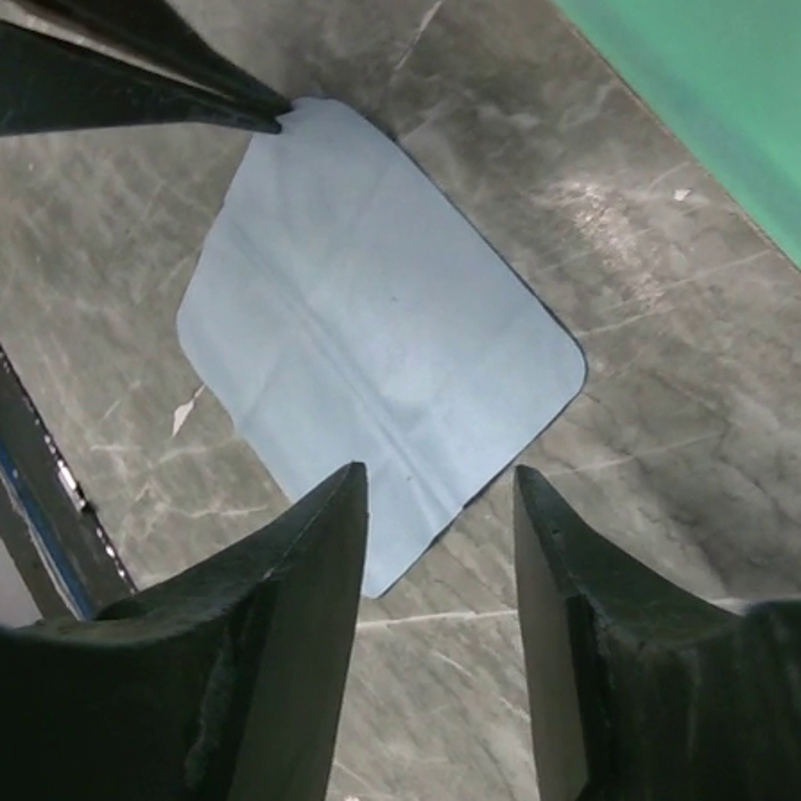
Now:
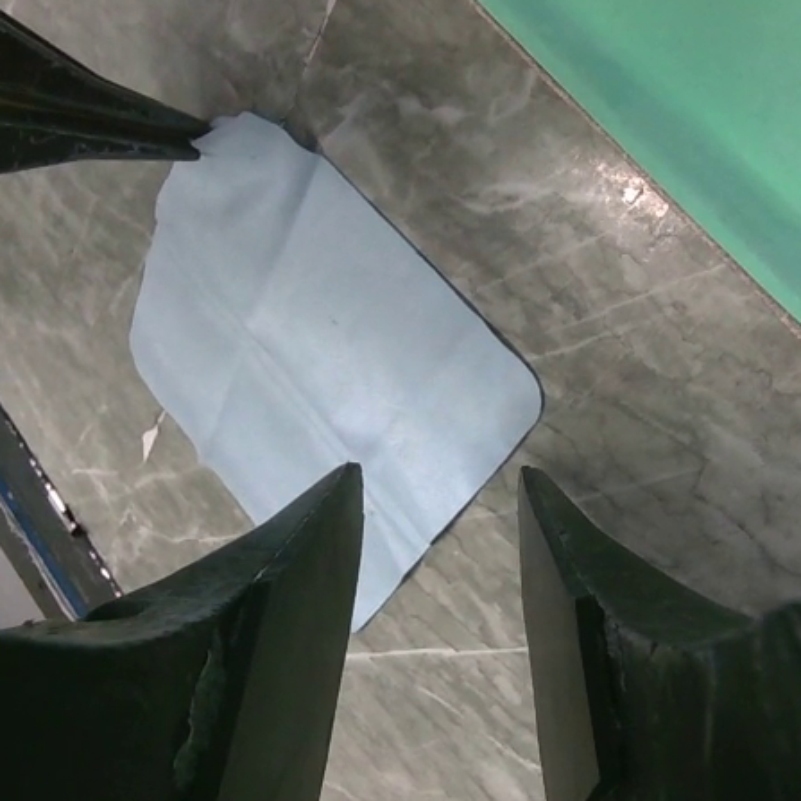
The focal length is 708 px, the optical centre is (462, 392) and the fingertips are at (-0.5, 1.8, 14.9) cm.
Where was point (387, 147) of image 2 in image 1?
[464, 147]
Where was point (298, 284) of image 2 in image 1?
[362, 264]
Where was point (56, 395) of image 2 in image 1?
[86, 371]
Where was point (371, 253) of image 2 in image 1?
[438, 238]
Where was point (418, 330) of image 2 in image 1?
[475, 308]
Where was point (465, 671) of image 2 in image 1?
[483, 633]
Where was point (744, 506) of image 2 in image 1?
[761, 465]
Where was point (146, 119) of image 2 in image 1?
[245, 93]
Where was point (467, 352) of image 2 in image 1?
[520, 328]
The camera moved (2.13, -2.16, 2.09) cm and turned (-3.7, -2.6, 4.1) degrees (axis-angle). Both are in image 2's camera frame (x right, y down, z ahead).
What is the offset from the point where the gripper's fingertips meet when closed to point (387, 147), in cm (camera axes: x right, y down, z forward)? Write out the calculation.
Match in image 1: (464, 147)
Lens distortion: small
With the camera's turn undone = (464, 147) rotated by (3.7, 2.6, -4.1) degrees = (477, 94)
Shift in x = 477 − 387 = 90 px
Pixels from centre = 477 − 462 = 15 px
Depth = (focal length × move right − pixels from centre × move ahead) ÷ shift = (708 × 2.13 − 15 × 2.09) ÷ 90 = (1508.04 − 31.35) ÷ 90 = 1476.69 ÷ 90 = 16.4 cm
Right of the camera = (x − centre x) × depth ÷ focal length = (387 − 462) × 16.4 ÷ 708 = -1.7 cm
Down from the camera = (y − centre y) × depth ÷ focal length = (147 − 392) × 16.4 ÷ 708 = -5.7 cm
From the fingertips = (right, down, depth) − fingertips = (-1.7, -5.7, 16.4) − (-0.5, 1.8, 14.9) = (-1.2, -7.5, 1.5) cm
Between the fingers? no
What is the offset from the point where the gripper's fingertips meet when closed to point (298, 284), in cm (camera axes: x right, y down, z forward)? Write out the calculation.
Match in image 1: (362, 264)
Lens distortion: small
With the camera's turn undone = (362, 264) rotated by (3.7, 2.6, -4.1) degrees = (383, 224)
Shift in x = 383 − 298 = 85 px
Pixels from centre = 383 − 462 = -79 px
Depth = (focal length × move right − pixels from centre × move ahead) ÷ shift = (708 × 2.13 − (-79) × 2.09) ÷ 85 = (1508.04 − (-165.11)) ÷ 85 = 1673.15 ÷ 85 = 19.7 cm
Right of the camera = (x − centre x) × depth ÷ focal length = (298 − 462) × 19.7 ÷ 708 = -4.6 cm
Down from the camera = (y − centre y) × depth ÷ focal length = (284 − 392) × 19.7 ÷ 708 = -3.0 cm
From the fingertips = (right, down, depth) − fingertips = (-4.6, -3.0, 19.7) − (-0.5, 1.8, 14.9) = (-4.1, -4.8, 4.8) cm
Between the fingers? no
